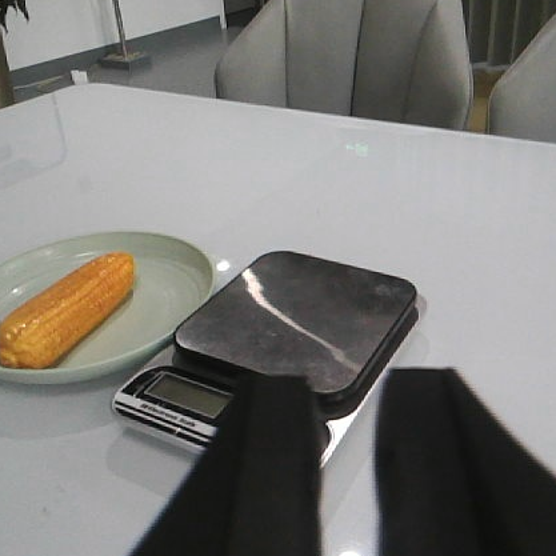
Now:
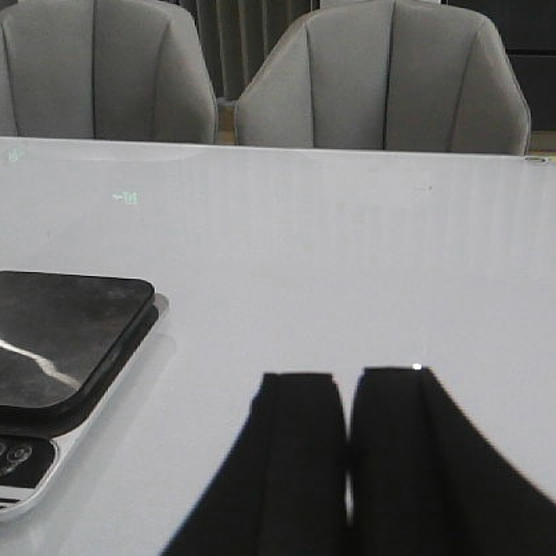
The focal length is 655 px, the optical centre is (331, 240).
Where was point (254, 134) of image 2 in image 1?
[507, 118]
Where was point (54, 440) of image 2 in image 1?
[329, 423]
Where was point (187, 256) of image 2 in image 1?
[440, 253]
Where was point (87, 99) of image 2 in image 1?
[349, 72]
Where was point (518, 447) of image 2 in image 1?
out of view
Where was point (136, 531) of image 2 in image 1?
hidden
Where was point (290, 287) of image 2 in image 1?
[543, 303]
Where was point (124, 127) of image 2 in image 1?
[379, 101]
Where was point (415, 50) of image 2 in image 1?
out of view
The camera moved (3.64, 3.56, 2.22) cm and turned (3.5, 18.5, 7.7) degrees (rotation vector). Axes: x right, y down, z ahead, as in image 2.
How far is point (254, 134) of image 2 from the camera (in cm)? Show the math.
Match in image 1: (507, 118)
Lens distortion: small
Corrected for the turn = (507, 118) rotated by (-3.5, -18.5, -7.7) degrees = (277, 155)
Shift in x = 277 - 254 = 23 px
Pixels from centre = 277 - 331 = -54 px
Depth = (focal length * move right - pixels from centre * move ahead) / shift = (655 * 3.64 - (-54) * 2.22) / 23 = (2384.2 - (-119.88)) / 23 = 2504.08 / 23 = 108.9 cm
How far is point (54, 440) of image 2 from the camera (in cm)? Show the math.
Match in image 1: (329, 423)
Lens distortion: small
Corrected for the turn = (329, 423) rotated by (-3.5, -18.5, -7.7) degrees = (138, 491)
Shift in x = 138 - 54 = 84 px
Pixels from centre = 138 - 331 = -193 px
Depth = (focal length * move right - pixels from centre * move ahead) / shift = (655 * 3.64 - (-193) * 2.22) / 84 = (2384.2 - (-428.46)) / 84 = 2812.66 / 84 = 33.5 cm
